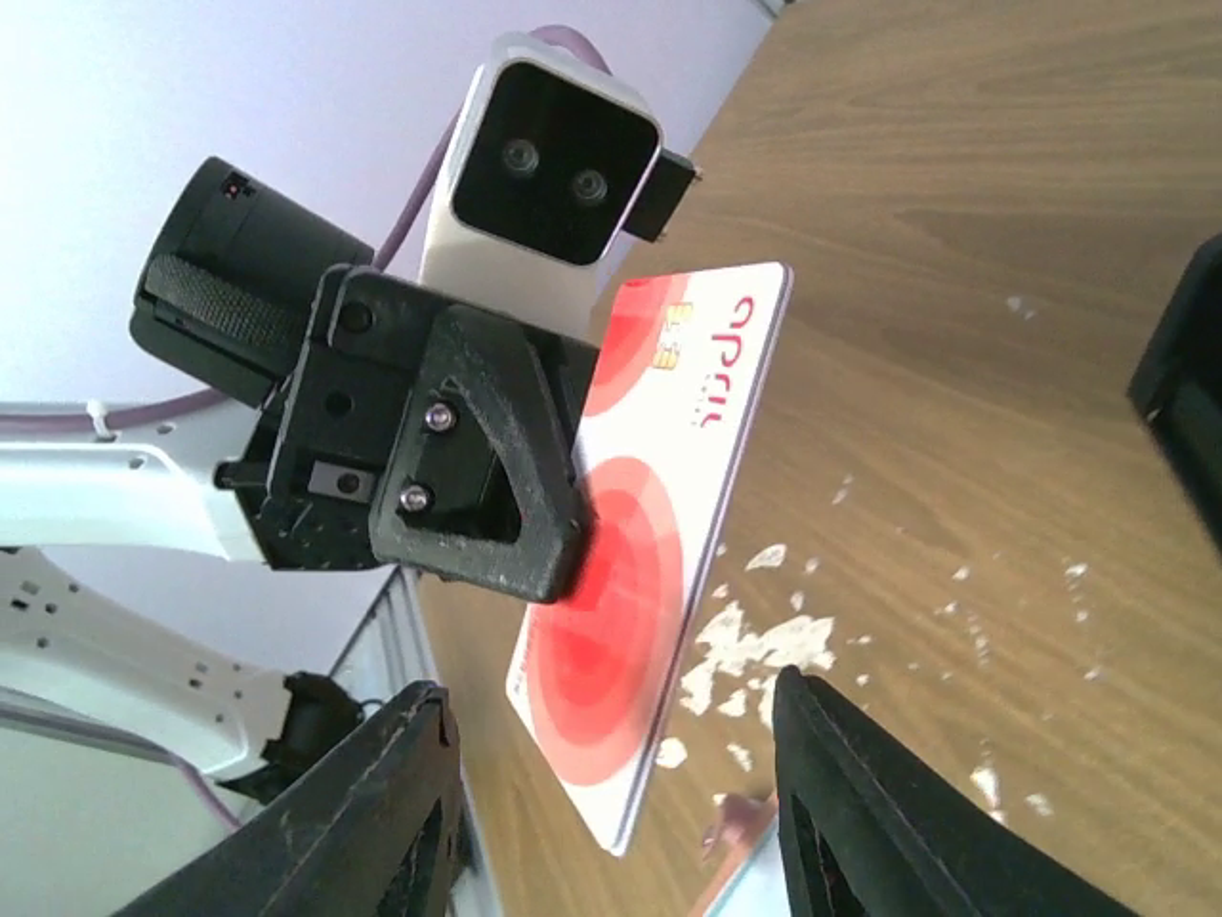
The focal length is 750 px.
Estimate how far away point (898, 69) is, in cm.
52.3
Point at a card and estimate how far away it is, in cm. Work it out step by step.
Position in the image: (684, 354)
Endpoints: (561, 783), (710, 269)
Apparent size = sqrt((710 - 561)^2 + (783 - 269)^2) = 535 px
Physical size ≈ 8.5 cm
Distance = focal length * physical size / apparent size = 750 * 8.5 / 535 = 11.9 cm
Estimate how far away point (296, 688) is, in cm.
51.7
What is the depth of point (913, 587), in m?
0.33
